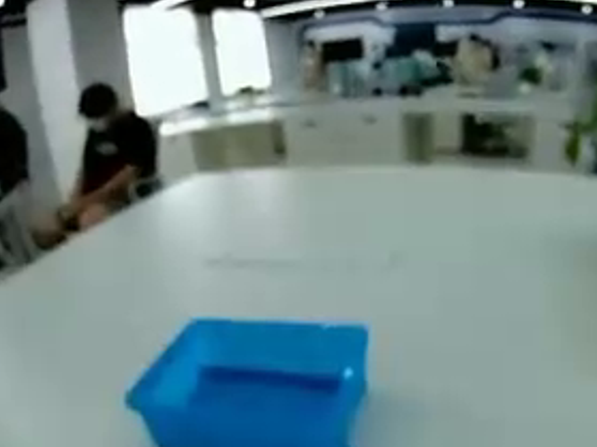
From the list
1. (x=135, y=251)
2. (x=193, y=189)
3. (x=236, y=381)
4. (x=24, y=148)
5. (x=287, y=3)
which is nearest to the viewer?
(x=236, y=381)

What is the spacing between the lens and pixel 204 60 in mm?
5200

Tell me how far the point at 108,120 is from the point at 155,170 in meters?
0.375

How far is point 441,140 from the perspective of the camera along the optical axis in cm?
422.2

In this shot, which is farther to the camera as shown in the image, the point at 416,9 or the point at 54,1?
the point at 416,9

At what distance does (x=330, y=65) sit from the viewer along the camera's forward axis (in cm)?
511.3

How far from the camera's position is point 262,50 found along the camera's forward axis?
5.924 metres

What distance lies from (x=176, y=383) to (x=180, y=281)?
277mm

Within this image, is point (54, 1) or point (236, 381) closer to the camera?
point (236, 381)

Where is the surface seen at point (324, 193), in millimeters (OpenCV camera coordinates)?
(53, -63, 951)

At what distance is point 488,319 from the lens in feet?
1.416

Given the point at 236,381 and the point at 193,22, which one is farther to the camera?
the point at 193,22

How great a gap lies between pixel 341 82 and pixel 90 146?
3580mm

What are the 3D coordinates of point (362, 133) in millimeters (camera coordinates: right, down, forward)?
(372, -543, 2658)

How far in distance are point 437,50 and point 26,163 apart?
4.624 meters

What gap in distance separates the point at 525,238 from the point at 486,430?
0.404 m

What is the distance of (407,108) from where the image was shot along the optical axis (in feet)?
8.506

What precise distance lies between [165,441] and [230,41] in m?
5.816

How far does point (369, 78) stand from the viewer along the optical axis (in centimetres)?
514.2

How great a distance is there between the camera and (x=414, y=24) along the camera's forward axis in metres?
5.177

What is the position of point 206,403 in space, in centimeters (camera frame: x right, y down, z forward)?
(-8.2, 15.3, 36.5)

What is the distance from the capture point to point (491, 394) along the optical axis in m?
0.328

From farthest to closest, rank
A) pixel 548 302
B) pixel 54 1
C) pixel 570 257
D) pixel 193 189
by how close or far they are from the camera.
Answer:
pixel 54 1 → pixel 193 189 → pixel 570 257 → pixel 548 302
